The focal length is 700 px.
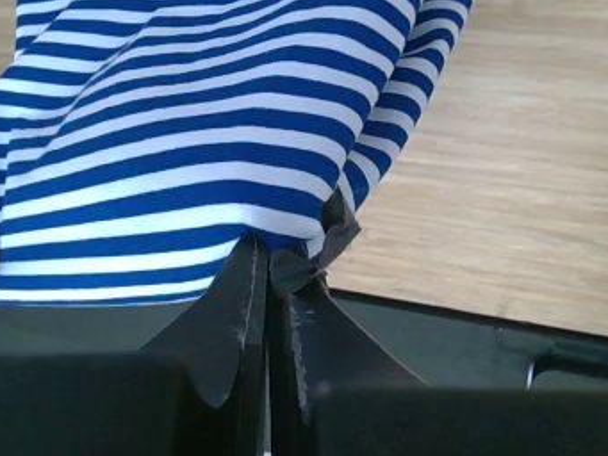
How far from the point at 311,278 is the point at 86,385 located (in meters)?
0.08

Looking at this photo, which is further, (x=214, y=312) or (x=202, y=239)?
(x=202, y=239)

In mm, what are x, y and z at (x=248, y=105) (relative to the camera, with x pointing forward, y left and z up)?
(159, 13, 28)

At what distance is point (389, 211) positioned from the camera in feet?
0.99

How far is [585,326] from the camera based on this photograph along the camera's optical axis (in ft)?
0.97

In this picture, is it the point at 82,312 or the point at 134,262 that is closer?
the point at 134,262

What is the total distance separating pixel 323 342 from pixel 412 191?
0.694ft

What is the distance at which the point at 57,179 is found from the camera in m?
0.20

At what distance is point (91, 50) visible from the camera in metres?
0.23

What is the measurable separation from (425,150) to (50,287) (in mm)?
153

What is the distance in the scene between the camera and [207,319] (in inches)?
3.81

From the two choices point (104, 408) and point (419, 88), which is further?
point (419, 88)

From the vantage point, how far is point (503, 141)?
27.1 cm

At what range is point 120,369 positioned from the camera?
35 millimetres

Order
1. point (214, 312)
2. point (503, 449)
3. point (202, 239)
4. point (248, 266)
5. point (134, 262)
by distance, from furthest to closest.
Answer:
point (134, 262)
point (202, 239)
point (248, 266)
point (214, 312)
point (503, 449)

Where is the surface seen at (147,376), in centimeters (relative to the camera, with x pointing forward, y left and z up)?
(3.7, 0.8, -0.8)

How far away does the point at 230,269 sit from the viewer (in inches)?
4.72

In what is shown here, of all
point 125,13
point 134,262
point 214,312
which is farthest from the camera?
point 125,13

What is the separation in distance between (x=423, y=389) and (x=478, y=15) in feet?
0.79

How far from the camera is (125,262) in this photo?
7.18 inches

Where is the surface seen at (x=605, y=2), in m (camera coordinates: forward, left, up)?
(0.237, -0.104, 0.078)

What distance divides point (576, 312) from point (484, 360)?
46 mm
